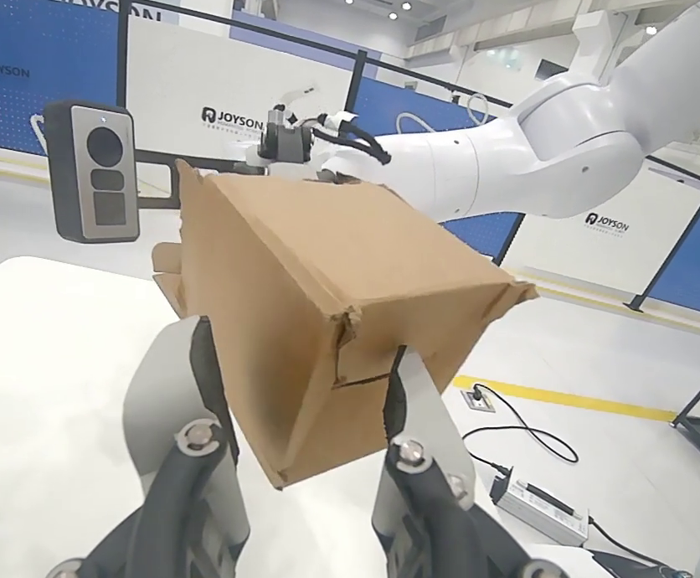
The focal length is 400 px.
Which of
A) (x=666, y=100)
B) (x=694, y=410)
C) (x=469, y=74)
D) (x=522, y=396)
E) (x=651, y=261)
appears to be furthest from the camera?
(x=469, y=74)

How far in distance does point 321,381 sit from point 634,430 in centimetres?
226.6

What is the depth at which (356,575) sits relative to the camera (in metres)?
0.27

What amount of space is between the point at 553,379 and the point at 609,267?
6.754 feet

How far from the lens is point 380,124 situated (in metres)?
2.87

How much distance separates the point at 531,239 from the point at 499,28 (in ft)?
11.63

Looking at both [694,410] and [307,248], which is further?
[694,410]

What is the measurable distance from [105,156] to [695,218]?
4.44 metres

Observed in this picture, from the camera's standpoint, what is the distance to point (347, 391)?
0.12m

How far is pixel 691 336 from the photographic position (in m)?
3.42

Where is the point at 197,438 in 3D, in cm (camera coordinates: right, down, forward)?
(-3.3, 3.2, 8.1)

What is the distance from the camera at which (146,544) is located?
0.195ft

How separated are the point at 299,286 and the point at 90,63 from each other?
316.4 centimetres

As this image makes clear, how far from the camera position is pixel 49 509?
234 millimetres

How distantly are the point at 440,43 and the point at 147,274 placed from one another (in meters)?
5.47

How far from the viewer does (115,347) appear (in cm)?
41.2

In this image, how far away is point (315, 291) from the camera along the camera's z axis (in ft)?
0.35

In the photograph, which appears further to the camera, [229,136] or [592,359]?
[229,136]

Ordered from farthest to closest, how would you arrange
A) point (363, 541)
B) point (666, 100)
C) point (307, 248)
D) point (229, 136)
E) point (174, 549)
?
point (229, 136), point (666, 100), point (363, 541), point (307, 248), point (174, 549)

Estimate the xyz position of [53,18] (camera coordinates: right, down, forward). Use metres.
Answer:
(-1.746, -1.621, 2.360)

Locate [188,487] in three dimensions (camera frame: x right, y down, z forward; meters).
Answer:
(-0.032, 0.039, 0.072)

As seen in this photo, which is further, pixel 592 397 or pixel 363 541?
pixel 592 397

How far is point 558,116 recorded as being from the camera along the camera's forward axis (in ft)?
1.23
